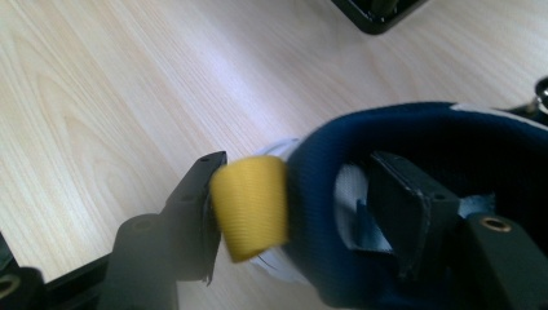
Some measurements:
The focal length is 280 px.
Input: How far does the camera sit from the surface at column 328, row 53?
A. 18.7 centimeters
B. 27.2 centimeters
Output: A
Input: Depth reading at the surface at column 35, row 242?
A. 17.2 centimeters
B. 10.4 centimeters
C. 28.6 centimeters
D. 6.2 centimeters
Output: A
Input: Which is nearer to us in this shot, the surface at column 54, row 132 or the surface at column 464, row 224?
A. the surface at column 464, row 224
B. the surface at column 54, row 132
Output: A
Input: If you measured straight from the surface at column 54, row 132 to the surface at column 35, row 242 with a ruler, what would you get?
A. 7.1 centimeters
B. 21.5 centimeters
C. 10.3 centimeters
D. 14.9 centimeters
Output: A
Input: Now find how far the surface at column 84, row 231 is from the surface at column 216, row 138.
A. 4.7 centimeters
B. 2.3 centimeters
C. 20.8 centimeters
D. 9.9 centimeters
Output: D
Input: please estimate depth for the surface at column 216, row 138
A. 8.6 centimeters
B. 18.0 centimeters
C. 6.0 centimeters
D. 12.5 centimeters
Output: B
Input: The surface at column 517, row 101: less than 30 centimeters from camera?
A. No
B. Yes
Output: B
